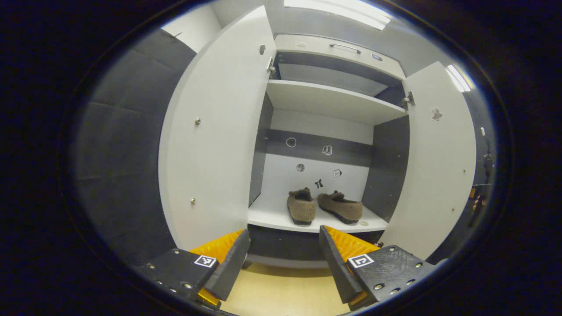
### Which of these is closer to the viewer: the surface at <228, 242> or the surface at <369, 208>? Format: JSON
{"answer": "surface at <228, 242>"}

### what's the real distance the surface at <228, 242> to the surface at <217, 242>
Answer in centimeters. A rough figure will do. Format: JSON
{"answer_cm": 1}

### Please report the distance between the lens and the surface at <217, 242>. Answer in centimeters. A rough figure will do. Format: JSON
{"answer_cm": 9}

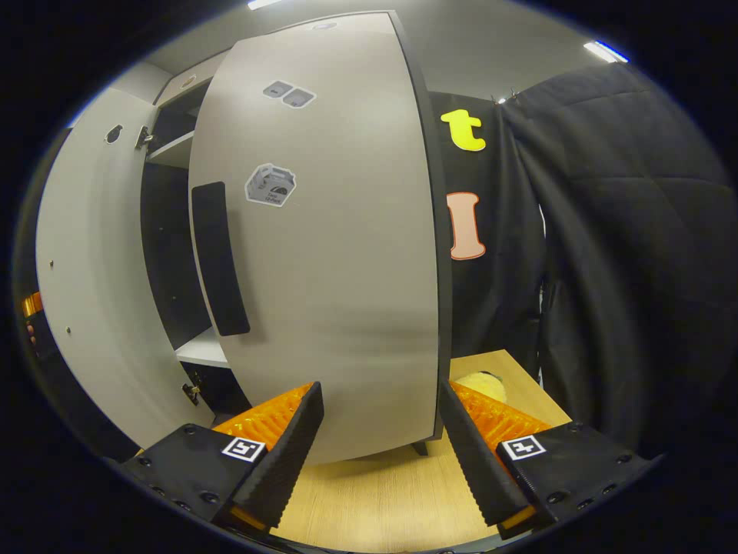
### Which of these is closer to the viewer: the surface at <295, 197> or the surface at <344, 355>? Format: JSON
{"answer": "surface at <295, 197>"}

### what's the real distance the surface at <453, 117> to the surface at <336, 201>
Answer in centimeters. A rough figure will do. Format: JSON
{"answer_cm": 107}

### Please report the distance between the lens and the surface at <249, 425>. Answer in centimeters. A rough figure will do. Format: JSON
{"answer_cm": 8}

